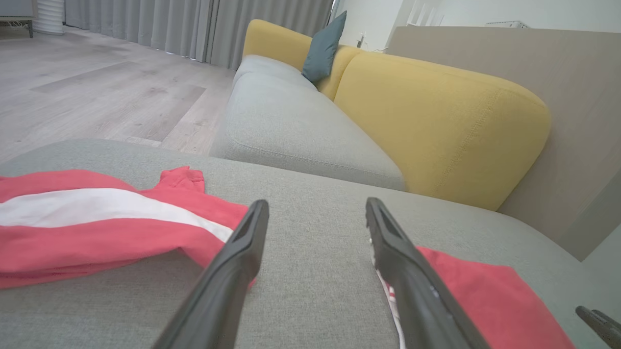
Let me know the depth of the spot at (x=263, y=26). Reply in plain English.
That's 257.3 cm.
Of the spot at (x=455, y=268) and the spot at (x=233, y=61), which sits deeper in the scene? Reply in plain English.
The spot at (x=233, y=61).
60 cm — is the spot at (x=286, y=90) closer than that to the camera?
nope
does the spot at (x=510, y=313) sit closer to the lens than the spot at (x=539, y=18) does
yep
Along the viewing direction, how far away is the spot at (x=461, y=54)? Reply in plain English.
Depth: 113.4 cm.
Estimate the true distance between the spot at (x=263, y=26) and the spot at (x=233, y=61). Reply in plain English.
Around 100.3 cm.
